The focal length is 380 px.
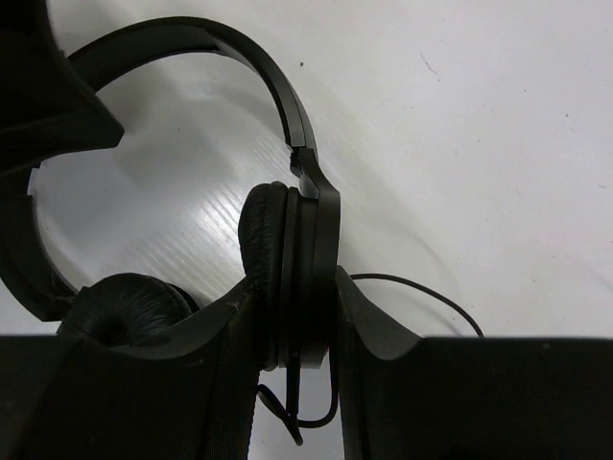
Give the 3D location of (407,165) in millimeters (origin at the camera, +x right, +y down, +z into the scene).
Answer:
(59, -38, 219)

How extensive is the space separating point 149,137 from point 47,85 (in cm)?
7.8

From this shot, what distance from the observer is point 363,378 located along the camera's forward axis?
0.206ft

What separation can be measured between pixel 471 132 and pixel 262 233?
0.159m

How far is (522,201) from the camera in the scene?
219 millimetres

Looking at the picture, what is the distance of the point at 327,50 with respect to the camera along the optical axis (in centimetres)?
22.6

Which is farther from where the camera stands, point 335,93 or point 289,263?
point 335,93

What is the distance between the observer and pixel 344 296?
0.364 feet

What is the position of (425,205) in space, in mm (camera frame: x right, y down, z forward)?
(69, -14, 216)

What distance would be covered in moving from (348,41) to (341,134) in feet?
0.197

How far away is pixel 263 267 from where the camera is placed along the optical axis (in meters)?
0.127

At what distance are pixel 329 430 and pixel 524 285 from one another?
0.136 metres

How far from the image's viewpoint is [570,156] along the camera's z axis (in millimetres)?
224

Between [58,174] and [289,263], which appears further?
[58,174]

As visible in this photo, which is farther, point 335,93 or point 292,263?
point 335,93

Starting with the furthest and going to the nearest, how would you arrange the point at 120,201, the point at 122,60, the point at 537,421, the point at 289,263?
the point at 120,201 → the point at 122,60 → the point at 289,263 → the point at 537,421

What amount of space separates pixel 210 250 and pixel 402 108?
13.9 cm

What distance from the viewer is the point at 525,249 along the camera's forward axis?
215mm

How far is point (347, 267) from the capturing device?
210 mm

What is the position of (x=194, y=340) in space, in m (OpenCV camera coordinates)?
(-0.023, 0.023, 0.078)

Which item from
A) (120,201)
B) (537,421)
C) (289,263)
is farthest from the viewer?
(120,201)

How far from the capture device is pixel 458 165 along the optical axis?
220 millimetres

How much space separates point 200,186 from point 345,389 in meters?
0.151
